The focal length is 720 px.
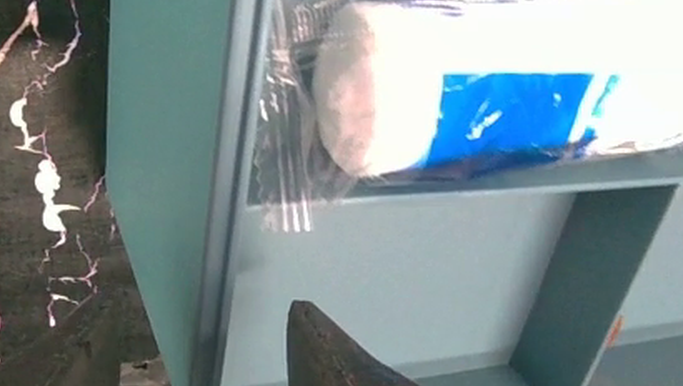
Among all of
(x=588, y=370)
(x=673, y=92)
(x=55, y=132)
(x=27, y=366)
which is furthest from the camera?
(x=55, y=132)

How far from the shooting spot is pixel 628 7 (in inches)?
5.63

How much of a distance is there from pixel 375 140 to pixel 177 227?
1.71 inches

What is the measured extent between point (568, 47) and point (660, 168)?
4.8cm

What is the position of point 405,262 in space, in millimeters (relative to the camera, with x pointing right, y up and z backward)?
(15, -17, -178)

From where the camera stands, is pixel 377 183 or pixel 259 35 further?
pixel 377 183

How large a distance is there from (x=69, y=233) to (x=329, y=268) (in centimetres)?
12.5

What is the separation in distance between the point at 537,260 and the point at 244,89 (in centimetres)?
11.7

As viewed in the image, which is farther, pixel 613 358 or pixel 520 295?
pixel 613 358

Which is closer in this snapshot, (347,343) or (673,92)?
(347,343)

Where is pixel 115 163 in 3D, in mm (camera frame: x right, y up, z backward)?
(-69, 9, -214)

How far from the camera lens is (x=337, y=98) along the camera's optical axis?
123 millimetres

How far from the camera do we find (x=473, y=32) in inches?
4.93

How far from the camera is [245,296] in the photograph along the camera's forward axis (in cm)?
16.4

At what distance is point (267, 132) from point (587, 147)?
64 mm

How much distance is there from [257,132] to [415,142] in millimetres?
27

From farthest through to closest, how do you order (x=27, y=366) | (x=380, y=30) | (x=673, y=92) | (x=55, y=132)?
(x=55, y=132) > (x=673, y=92) > (x=380, y=30) > (x=27, y=366)

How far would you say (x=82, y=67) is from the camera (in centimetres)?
22.4

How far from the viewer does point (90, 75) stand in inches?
8.91

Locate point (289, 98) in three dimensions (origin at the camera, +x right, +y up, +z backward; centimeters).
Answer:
(-0.9, 1.6, -12.4)

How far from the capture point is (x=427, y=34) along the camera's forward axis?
0.121 meters

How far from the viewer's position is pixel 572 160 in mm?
157

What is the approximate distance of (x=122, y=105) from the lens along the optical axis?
20.0cm
